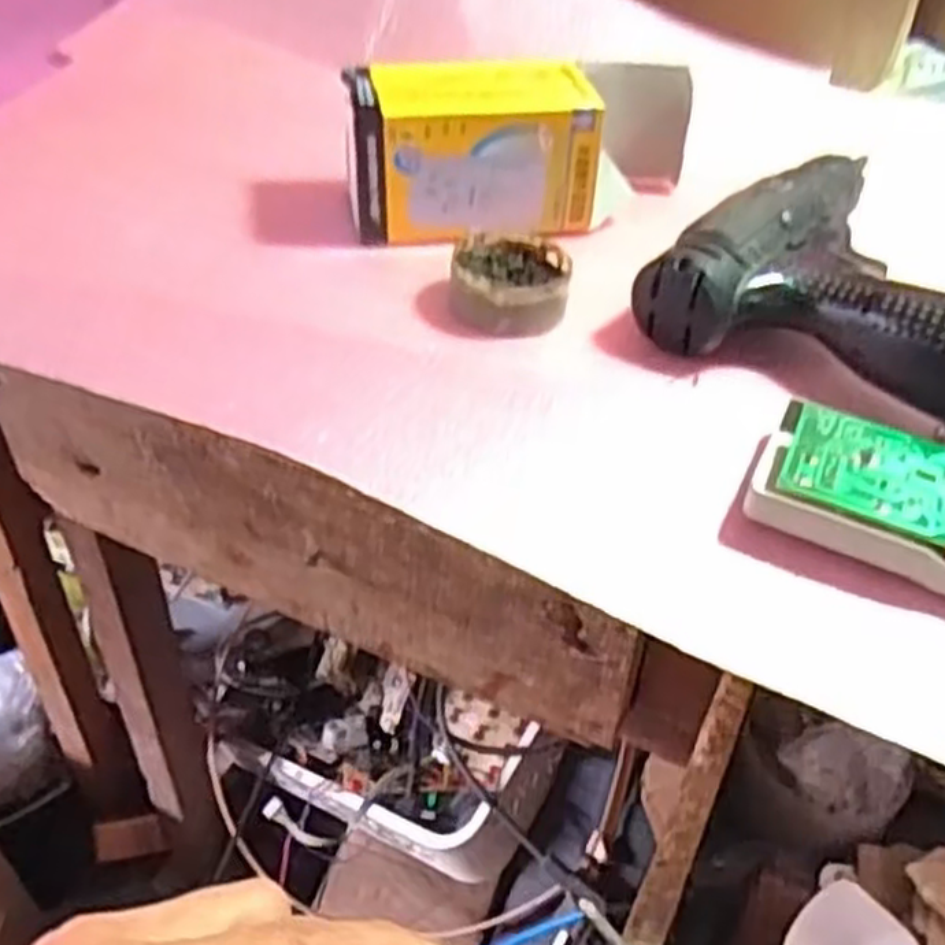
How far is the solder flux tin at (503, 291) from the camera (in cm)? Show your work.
Edges: (449, 285), (570, 285)
Actual span ≈ 5.5 cm
Span in pixels = 570 − 449 = 121 px
Focal length ≈ 990 px
Depth = focal length × actual span / span in pixels = 990 × 5.5 / 121 = 45.0 cm
